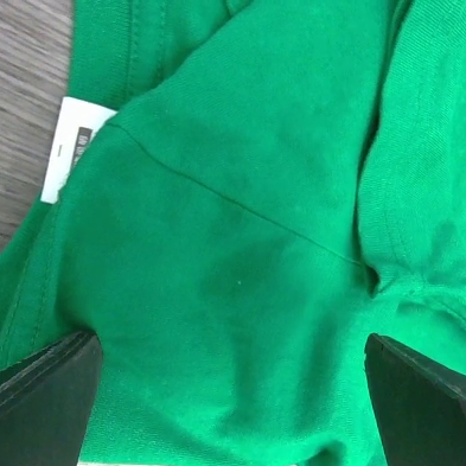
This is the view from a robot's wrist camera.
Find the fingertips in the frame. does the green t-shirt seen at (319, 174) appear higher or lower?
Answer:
Higher
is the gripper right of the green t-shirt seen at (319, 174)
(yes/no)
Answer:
No
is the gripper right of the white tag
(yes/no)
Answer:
Yes
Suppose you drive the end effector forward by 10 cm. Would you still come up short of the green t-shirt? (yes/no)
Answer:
No
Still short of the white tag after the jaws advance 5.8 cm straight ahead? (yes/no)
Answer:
No
